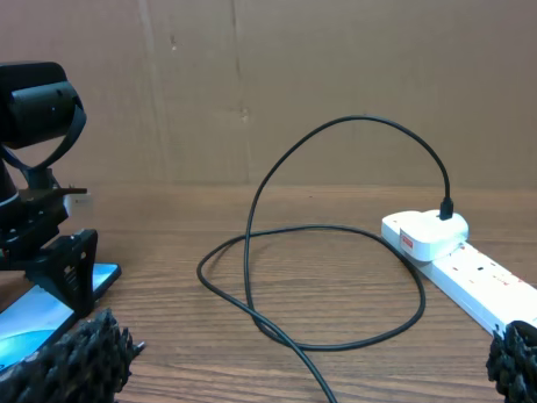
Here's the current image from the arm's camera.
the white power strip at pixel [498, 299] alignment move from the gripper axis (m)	0.157 to the right / 0.147 down
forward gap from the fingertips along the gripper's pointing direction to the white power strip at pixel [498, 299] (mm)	196
